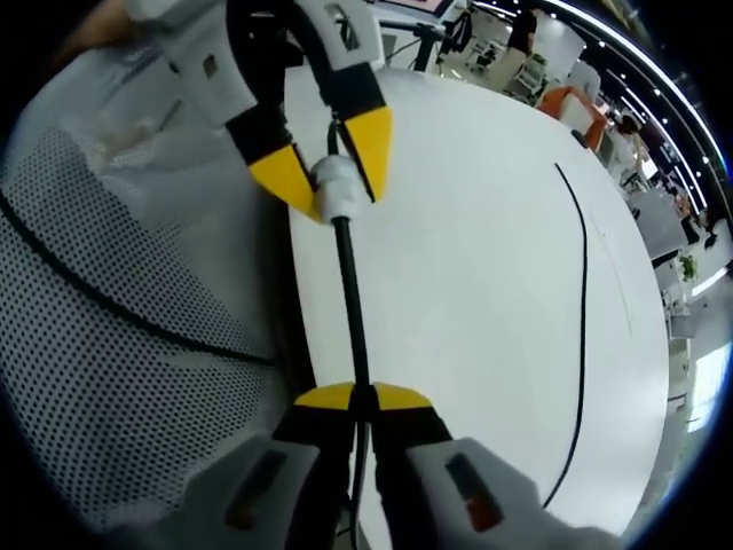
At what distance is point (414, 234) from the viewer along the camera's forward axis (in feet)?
0.748

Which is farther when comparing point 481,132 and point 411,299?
point 481,132

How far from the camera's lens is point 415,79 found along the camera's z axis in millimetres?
393

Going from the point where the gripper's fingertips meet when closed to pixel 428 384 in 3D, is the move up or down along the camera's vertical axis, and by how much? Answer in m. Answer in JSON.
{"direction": "down", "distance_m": 0.025}

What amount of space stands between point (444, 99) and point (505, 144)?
15.4 centimetres

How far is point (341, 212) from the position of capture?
9.8 cm

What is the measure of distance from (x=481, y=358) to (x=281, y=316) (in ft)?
0.595

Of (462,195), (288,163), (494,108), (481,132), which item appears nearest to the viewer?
(288,163)

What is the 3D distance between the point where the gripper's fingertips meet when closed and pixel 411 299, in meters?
0.094

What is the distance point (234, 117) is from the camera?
0.229 ft

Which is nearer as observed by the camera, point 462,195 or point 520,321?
point 520,321

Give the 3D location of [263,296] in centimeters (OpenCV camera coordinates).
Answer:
(-8.8, 1.7, 19.4)

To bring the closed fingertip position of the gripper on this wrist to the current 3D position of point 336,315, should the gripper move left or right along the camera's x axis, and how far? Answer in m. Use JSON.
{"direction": "left", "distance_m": 0.028}

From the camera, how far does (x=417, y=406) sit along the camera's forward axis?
0.084m

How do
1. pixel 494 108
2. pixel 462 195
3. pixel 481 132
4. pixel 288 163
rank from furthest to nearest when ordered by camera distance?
pixel 494 108 → pixel 481 132 → pixel 462 195 → pixel 288 163

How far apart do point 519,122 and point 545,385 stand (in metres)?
0.586

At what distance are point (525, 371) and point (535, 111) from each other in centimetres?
84.4

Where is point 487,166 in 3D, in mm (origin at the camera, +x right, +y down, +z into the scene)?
(178, -163, 298)

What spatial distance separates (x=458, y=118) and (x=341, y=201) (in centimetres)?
39.5

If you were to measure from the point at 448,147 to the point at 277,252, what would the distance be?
272 millimetres

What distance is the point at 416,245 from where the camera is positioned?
223 mm

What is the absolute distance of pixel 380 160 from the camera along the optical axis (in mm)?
101

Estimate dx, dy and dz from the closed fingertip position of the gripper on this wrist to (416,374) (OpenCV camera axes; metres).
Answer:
(0.036, 0.016, 0.054)

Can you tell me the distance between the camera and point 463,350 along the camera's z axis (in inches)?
7.59

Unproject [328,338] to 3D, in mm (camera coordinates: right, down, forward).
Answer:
(-30, 48, 180)

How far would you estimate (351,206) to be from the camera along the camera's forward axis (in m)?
0.099
